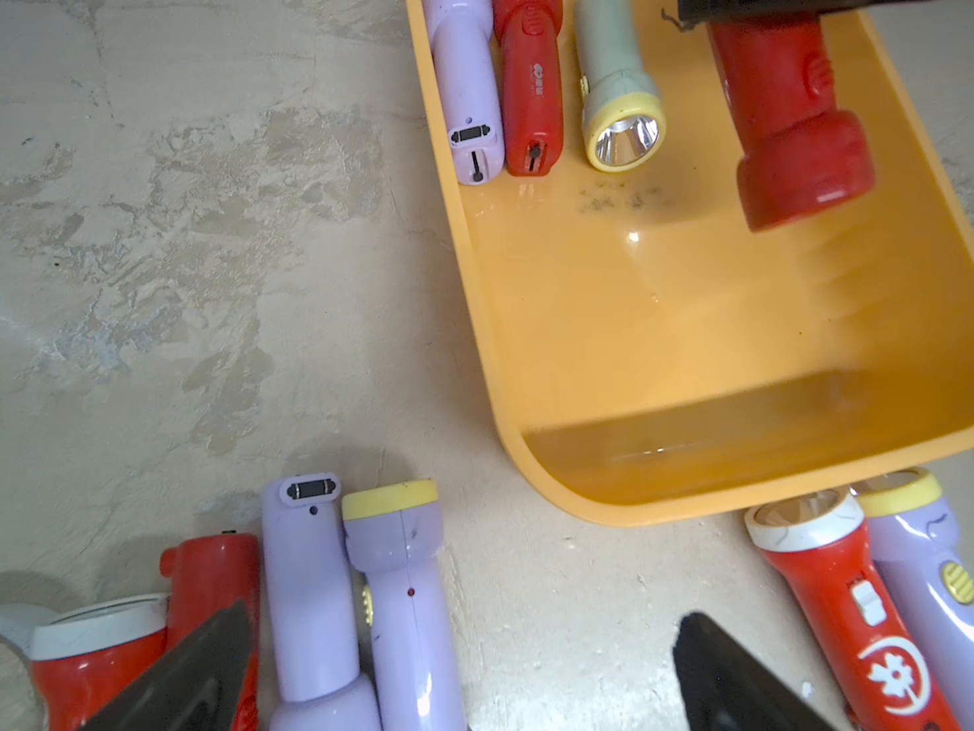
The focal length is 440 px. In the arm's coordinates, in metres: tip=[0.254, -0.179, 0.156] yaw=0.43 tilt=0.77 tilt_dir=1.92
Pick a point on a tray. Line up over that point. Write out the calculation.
Tray: at (632, 237)
Spot straight below the gripper: (448, 578)
Gap right in the image ≈ 0.113 m
Gap up in the image ≈ 0.188 m
Image right, in the arm's axes = (cos(yaw), sin(yaw)) = (cos(0.43), sin(0.43)) = (0.909, 0.417)
Image up, in the arm's axes = (-sin(yaw), cos(yaw)) = (-0.417, 0.909)
Move = gap right * image right + gap up * image up = 0.113 * (0.909, 0.417) + 0.188 * (-0.417, 0.909) = (0.024, 0.218) m
New position = tip + move = (0.254, -0.179) + (0.024, 0.218) = (0.278, 0.039) m
Distance to move = sqrt(0.024^2 + 0.218^2) = 0.219 m
Lined up before moving (within 0.02 m)? 0.219 >= 0.02, so no
